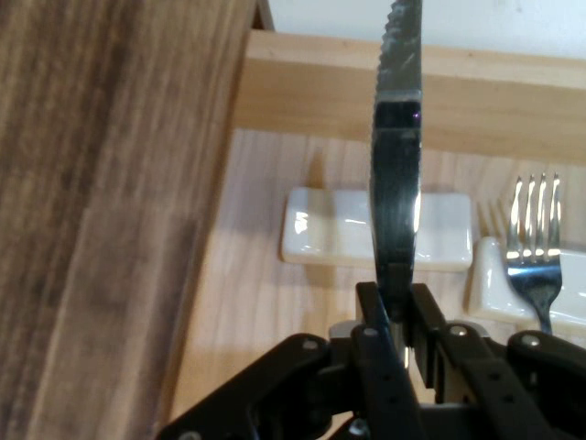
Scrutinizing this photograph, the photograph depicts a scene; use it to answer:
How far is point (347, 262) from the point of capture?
12.48 inches

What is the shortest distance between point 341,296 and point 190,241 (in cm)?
12.3

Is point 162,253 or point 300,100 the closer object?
point 162,253

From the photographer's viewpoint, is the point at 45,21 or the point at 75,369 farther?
the point at 45,21

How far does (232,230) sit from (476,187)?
15.0 centimetres

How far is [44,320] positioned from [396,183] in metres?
0.156

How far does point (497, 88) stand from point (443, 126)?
0.160 feet

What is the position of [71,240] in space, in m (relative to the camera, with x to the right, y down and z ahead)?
(-0.092, 0.009, 0.232)

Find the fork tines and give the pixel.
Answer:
[536, 228]

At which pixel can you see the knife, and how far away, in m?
(396, 173), 0.145 m

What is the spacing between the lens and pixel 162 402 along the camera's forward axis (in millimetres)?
213

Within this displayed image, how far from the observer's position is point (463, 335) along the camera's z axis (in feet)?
0.451

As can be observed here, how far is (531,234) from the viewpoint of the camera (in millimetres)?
297

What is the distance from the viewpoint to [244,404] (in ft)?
0.363

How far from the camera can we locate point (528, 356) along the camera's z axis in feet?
0.431

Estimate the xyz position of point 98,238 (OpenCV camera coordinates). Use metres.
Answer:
(-0.081, 0.008, 0.231)

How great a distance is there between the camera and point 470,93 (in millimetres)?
272

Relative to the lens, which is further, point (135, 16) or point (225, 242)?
point (225, 242)

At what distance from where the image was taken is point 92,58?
255 mm
